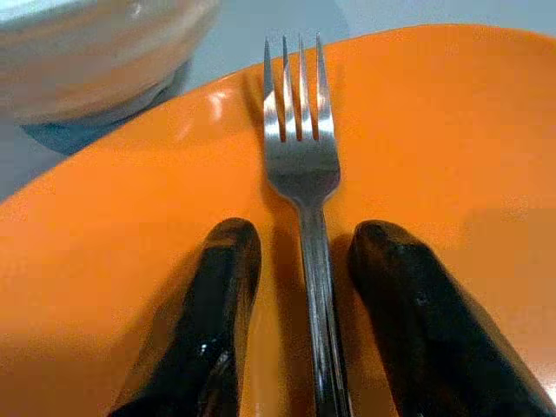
Give the pixel coordinates of a fork. (Use "null" if it's out of view.)
(300, 156)
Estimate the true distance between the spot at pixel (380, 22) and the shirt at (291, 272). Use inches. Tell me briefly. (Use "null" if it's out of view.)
null
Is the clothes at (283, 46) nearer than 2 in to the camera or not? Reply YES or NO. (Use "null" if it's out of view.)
null
